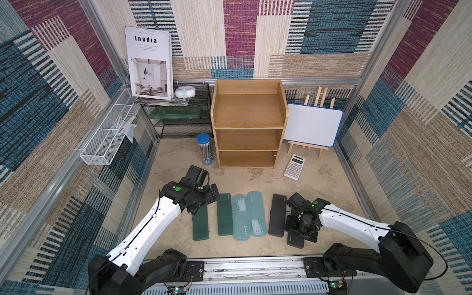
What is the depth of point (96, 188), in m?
0.749
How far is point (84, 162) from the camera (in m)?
0.649
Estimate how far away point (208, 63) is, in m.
0.900
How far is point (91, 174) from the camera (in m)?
0.726
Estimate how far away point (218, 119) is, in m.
0.858
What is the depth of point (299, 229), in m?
0.747
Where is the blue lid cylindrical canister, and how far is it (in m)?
(203, 139), 0.938 m
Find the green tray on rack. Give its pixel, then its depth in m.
(159, 112), 1.008 m
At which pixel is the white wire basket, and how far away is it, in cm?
(99, 150), 70.9 cm
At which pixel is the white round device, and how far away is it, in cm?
(181, 92), 87.8 cm
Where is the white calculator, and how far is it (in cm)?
(294, 169), 104.2 cm
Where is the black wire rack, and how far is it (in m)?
(196, 119), 0.959 m
